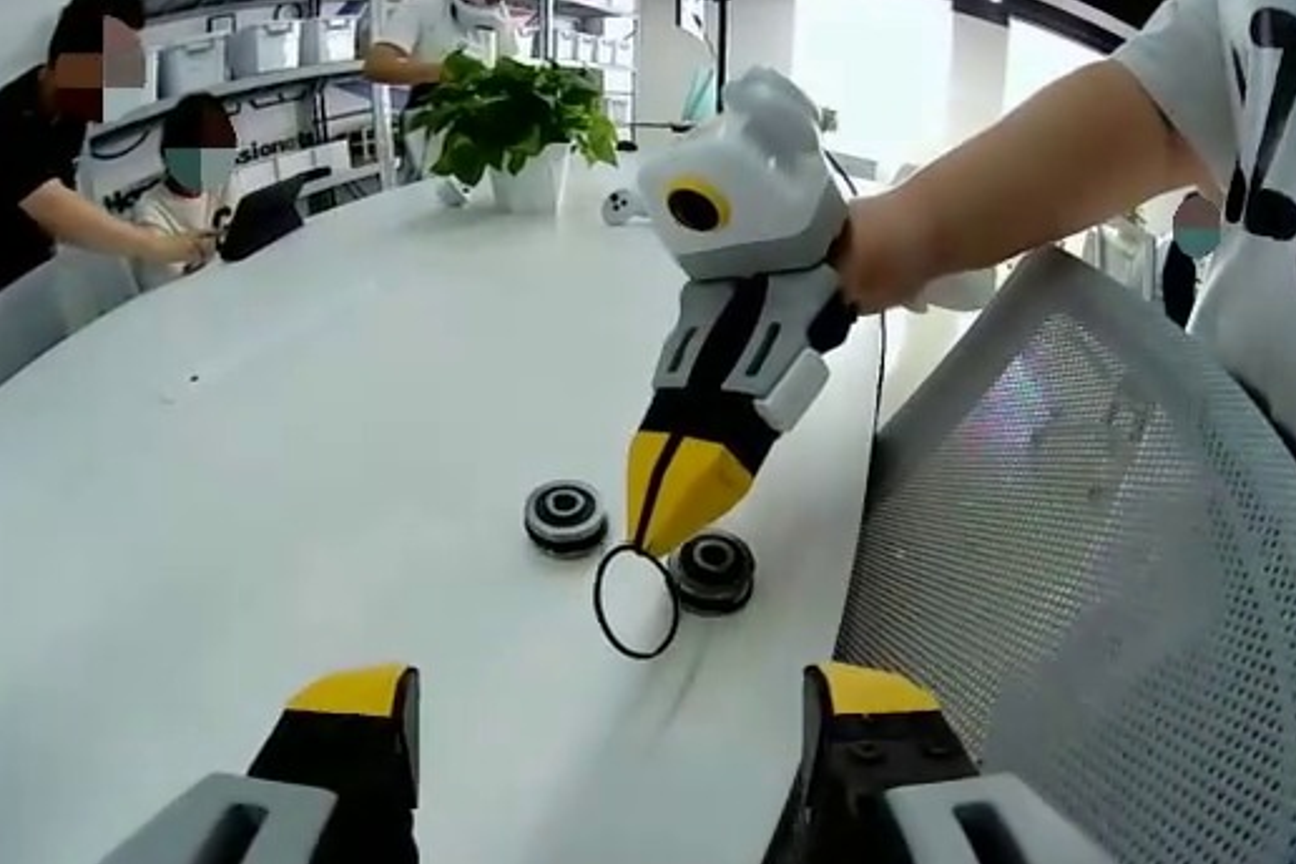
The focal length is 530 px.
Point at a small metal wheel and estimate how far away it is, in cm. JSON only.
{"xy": [566, 521], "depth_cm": 26.0}
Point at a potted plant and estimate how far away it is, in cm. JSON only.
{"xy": [508, 119], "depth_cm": 72.7}
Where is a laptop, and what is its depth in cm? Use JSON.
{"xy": [270, 214], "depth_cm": 80.1}
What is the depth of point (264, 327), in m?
0.498
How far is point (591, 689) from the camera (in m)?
0.205
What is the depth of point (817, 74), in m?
4.066
